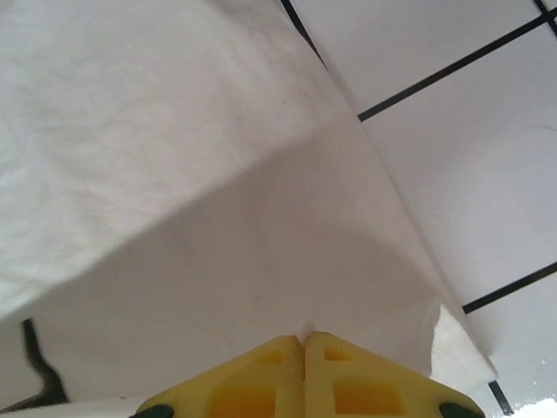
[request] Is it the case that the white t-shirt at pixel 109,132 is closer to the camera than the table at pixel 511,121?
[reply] no
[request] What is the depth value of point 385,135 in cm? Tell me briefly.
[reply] About 20.0 centimeters from the camera.
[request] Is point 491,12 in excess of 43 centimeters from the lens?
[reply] no
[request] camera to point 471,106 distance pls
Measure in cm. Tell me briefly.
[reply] It's roughly 19.3 centimeters from the lens.
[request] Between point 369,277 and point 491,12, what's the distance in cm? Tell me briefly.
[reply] Somewhere around 13.5 centimeters.
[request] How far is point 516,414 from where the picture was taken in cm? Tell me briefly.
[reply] It's roughly 18.3 centimeters from the lens.
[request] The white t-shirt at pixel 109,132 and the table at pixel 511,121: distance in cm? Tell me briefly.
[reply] Roughly 20.0 centimeters in a straight line.
